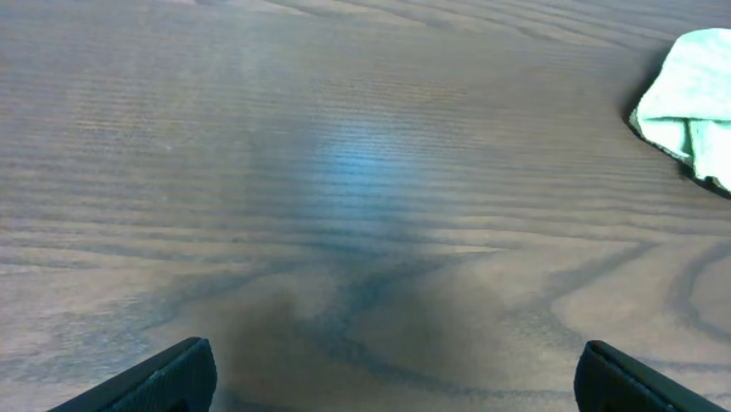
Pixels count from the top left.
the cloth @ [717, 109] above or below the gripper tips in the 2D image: Above.
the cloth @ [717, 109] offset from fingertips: 9.3 inches right, then 0.7 inches up, then 8.6 inches forward.
